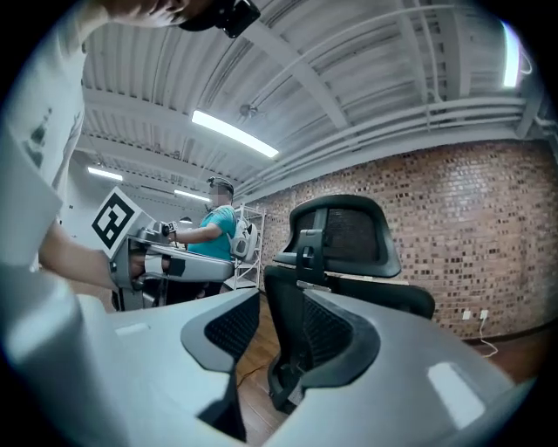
### I'd like to know how much farther the surface at <265, 182> is than the surface at <347, 160> from where the camera is. Give it in feet.
It's 3.6 feet farther away.

### Check whether the distance from the camera to the surface at <370, 134> is below 8 feet.
Yes

### Find the chair and give the pixel.
<349, 228>

